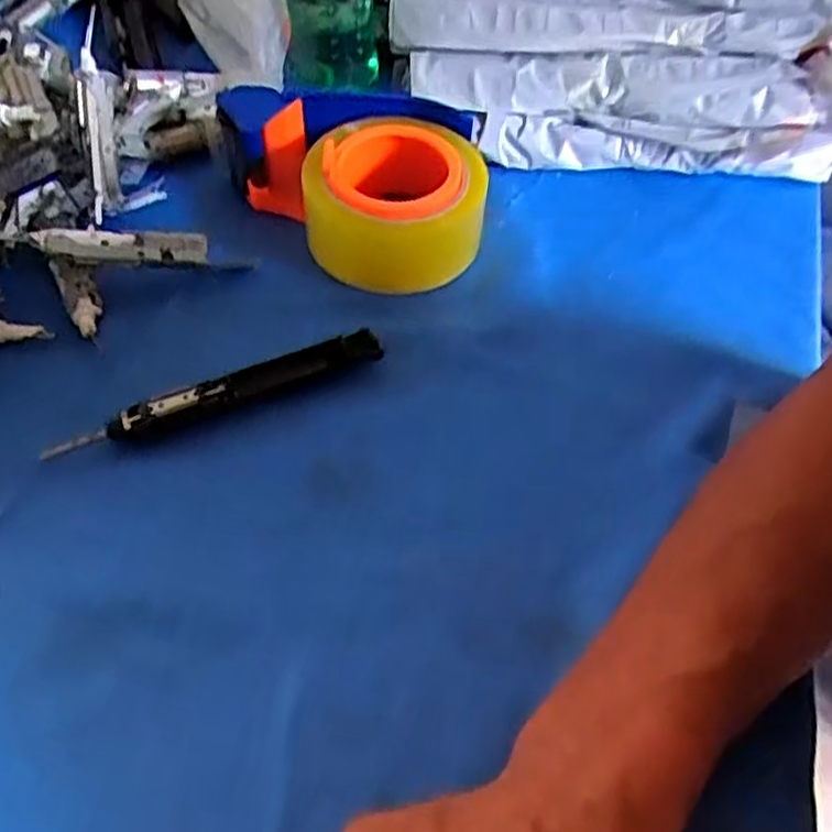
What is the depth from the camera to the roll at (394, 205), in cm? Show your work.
Opposite edges: (301, 192), (488, 192)
Physical span across the view ≈ 10.8 cm
Span in the image = 488 − 301 = 187 px
Focal length ≈ 800 px
Distance = focal length × physical span ÷ span in the image = 800 × 10.8 ÷ 187 = 46.2 cm
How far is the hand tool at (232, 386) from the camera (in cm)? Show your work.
Opposite edges: (41, 455), (379, 343)
Physical span across the view ≈ 17.8 cm
Span in the image = √((379 − 41)² + (455 − 343)²) = 356 px
Distance = focal length × physical span ÷ span in the image = 800 × 17.8 ÷ 356 = 40.0 cm
